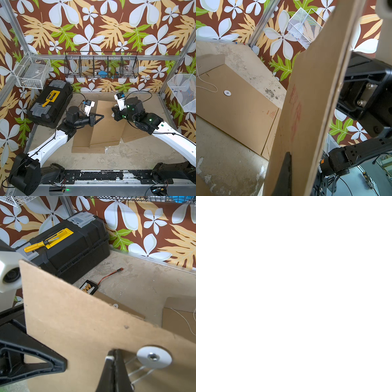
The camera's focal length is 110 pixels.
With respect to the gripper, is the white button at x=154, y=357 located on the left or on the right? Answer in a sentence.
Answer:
It's right for the white button at x=154, y=357.
